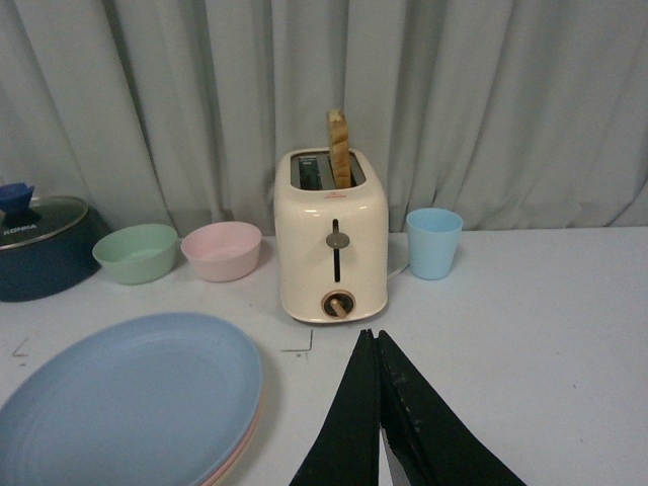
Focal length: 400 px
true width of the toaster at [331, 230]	12.5 centimetres
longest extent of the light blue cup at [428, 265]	10.1 centimetres
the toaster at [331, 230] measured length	18.5 centimetres
